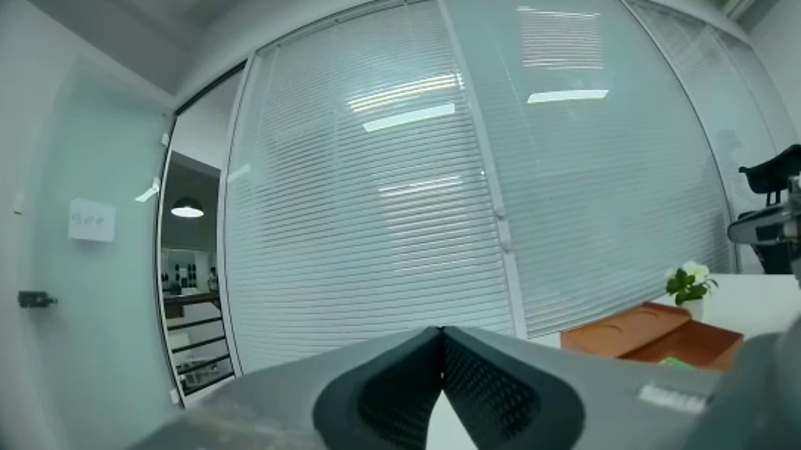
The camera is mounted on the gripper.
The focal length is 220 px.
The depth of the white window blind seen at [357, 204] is 688 mm.
